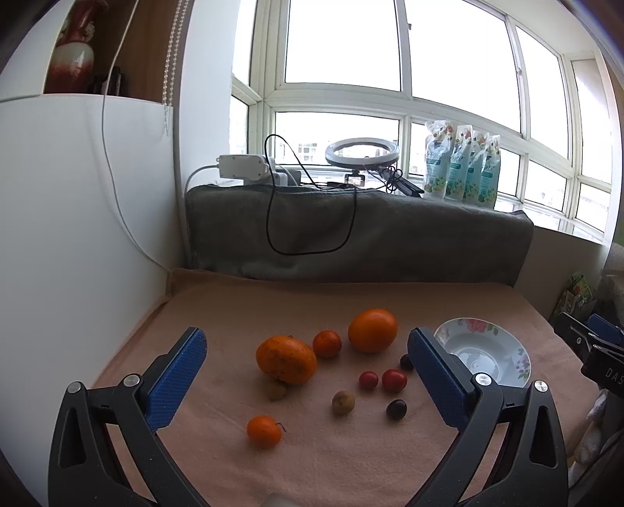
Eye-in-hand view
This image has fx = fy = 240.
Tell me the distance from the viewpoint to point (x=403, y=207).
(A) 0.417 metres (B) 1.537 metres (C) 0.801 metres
A

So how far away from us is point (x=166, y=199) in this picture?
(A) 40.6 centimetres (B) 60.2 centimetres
A

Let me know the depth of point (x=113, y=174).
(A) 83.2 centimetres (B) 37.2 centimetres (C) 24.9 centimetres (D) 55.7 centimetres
C

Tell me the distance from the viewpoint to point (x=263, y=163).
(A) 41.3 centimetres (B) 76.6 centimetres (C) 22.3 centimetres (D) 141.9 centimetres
A

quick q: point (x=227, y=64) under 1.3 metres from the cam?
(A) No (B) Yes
B

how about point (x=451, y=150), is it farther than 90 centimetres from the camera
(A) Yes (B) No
B

